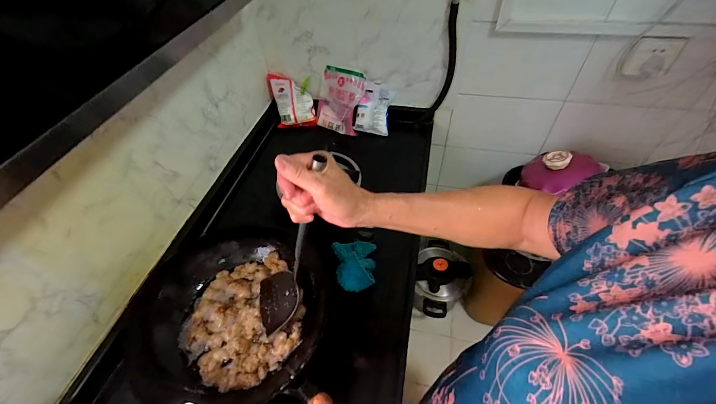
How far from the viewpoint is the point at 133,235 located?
2.038 feet

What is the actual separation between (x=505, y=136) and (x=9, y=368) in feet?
4.252

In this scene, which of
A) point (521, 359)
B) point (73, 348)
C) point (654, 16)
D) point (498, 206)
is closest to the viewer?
point (521, 359)

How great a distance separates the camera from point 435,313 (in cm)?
130.6

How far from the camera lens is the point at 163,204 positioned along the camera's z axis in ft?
2.276

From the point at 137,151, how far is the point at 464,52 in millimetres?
929

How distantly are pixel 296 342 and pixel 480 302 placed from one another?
3.748 ft

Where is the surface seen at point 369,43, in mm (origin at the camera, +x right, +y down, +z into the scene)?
(34, -488, 960)

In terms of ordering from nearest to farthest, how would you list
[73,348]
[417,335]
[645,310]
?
[645,310] < [73,348] < [417,335]

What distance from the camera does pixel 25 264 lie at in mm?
457

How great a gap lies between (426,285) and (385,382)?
21.38 inches

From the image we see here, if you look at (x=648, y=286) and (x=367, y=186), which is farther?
(x=367, y=186)

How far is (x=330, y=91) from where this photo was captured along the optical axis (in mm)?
1081

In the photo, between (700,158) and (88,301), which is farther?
(88,301)

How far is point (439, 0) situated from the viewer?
0.894 m

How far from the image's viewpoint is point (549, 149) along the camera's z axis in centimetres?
110.6

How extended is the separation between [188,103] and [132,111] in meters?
0.155

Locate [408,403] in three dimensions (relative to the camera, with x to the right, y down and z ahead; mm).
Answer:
(207, 833, 1288)

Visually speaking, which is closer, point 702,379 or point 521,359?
point 702,379

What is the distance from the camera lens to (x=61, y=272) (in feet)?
1.653

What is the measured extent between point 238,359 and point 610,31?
1111 millimetres

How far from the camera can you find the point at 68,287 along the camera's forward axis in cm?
51.5

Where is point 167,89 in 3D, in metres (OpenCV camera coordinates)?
(-0.411, -0.241, 0.671)
